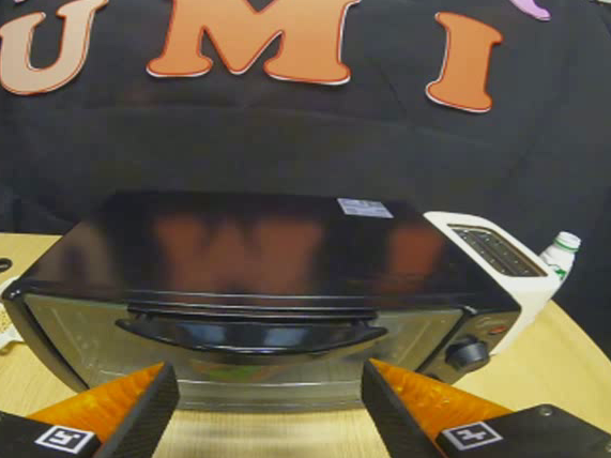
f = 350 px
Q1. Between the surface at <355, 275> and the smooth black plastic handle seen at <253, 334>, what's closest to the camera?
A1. Pretty sure it's the smooth black plastic handle seen at <253, 334>.

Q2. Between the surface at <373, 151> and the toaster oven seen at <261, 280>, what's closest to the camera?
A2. Pretty sure it's the toaster oven seen at <261, 280>.

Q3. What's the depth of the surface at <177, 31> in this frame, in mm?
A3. Somewhere near 483 mm.

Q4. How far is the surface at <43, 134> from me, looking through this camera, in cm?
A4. The camera is 54.5 cm from the surface at <43, 134>.

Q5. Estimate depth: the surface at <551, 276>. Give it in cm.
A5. 33.6 cm from the camera.

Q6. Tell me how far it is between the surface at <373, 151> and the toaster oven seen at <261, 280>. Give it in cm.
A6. Best guess: 49.1 cm.

